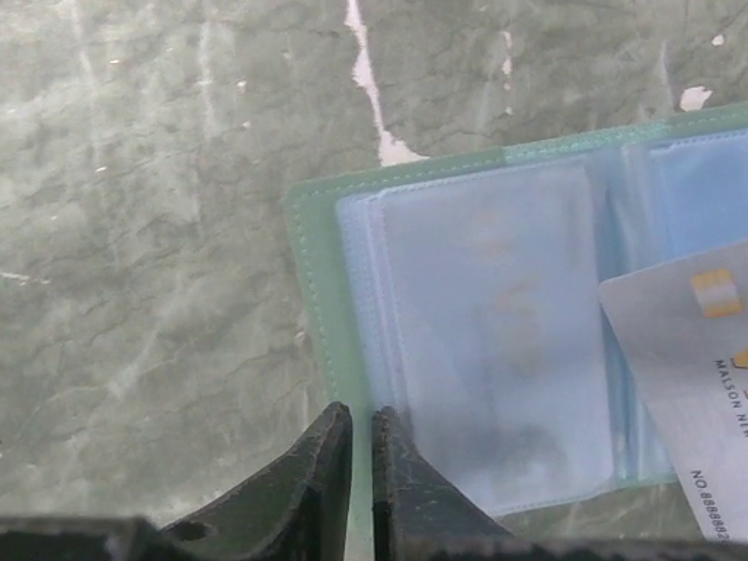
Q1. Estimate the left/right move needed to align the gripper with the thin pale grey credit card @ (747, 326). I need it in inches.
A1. From here, 3.5 in right.

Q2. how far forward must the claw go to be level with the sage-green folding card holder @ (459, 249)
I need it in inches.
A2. Approx. 1.6 in.

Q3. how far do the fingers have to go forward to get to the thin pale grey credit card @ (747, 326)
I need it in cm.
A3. Around 1.3 cm to go.

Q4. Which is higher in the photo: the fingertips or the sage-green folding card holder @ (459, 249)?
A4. In the photo, the sage-green folding card holder @ (459, 249) appears higher than the fingertips.

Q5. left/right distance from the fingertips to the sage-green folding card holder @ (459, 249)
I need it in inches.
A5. Just about 0.9 in right.

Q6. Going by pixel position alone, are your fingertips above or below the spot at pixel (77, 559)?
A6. In the camera image, the fingertips are above the spot at pixel (77, 559).

